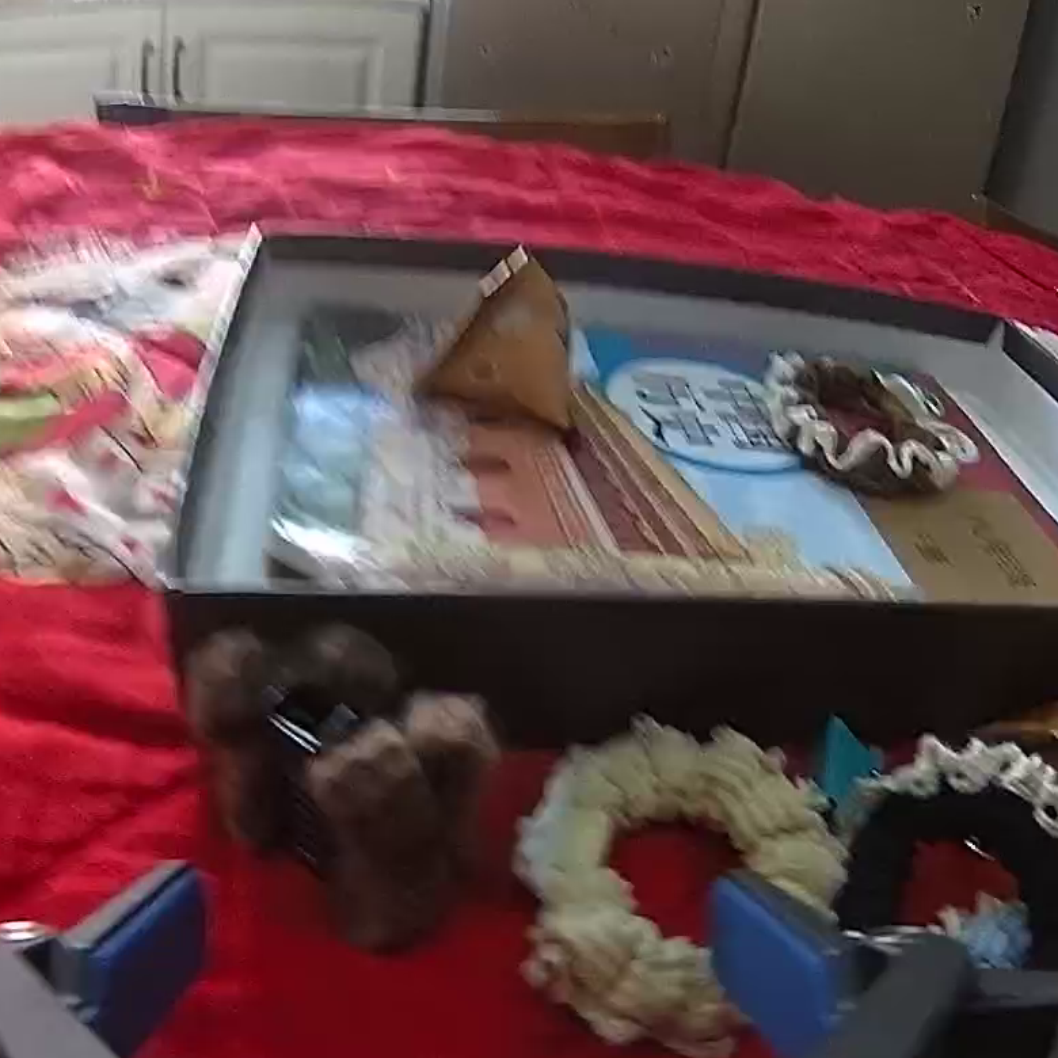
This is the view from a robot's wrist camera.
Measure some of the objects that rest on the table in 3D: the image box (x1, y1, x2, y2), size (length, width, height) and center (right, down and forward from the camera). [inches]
brown fuzzy scrunchie: [184, 625, 498, 948], [2.1, 1.2, 1.4], [-1.3, 1.7, 6.6] in

